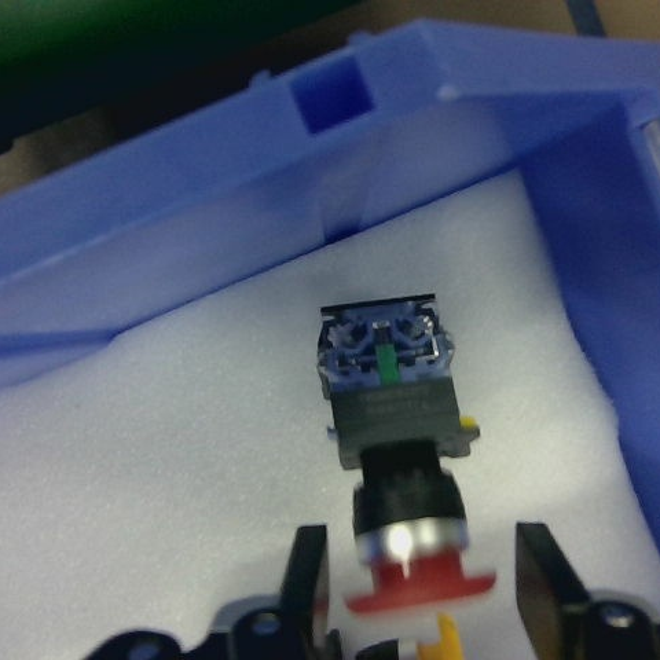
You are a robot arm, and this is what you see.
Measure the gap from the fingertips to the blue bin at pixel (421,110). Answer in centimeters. 11.1 cm
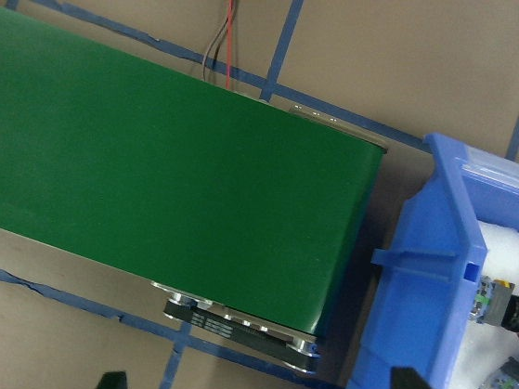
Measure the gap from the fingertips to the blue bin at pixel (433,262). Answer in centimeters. 18.6 cm
